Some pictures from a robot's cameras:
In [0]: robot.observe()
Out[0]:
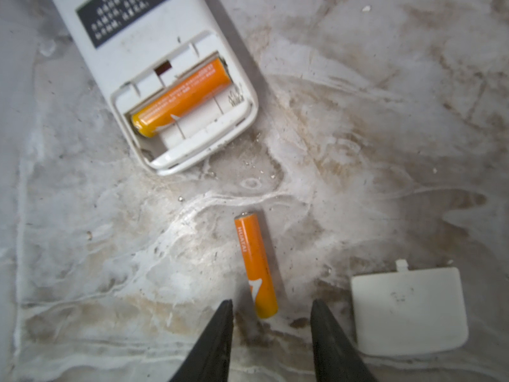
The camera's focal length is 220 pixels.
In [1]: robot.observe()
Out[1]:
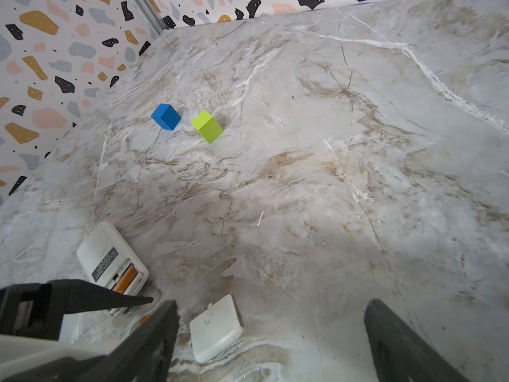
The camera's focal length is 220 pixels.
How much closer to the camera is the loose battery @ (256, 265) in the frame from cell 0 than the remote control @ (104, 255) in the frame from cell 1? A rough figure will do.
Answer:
7in
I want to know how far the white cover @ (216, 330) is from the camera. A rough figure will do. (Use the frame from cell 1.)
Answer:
8in
